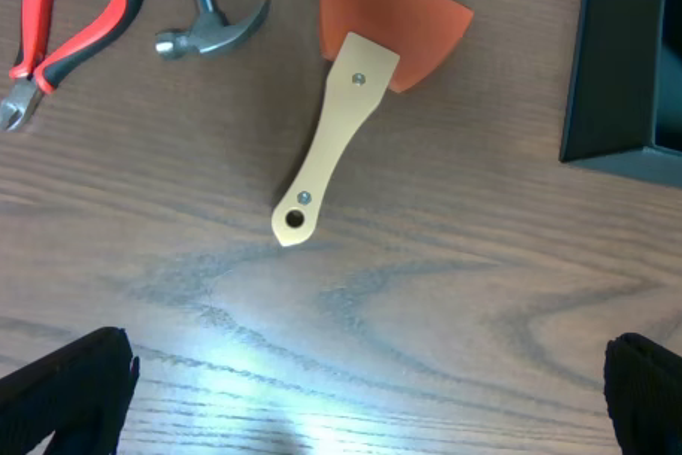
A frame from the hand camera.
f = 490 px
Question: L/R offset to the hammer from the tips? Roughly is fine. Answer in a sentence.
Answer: The left/right gap between the gripper fingers and the hammer measures 9 cm to the left.

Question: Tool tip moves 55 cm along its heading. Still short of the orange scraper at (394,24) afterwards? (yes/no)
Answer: no

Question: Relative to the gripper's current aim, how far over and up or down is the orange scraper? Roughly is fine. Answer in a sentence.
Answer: Before approaching the orange scraper, the arm must first move 1 cm to the right and 3 cm up.

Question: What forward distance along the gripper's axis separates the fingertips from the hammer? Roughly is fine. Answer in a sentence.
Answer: Ignoring sideways offset, the hammer is ahead of the fingertips along the tool axis by 21 cm.

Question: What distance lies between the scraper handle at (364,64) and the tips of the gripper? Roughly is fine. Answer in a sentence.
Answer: The scraper handle is located 21 cm from the end effector's fingertips.

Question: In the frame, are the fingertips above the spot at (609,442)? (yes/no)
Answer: Yes.

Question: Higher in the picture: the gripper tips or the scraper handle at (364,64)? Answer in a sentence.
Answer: In the picture, the scraper handle at (364,64) appears higher than the gripper tips.

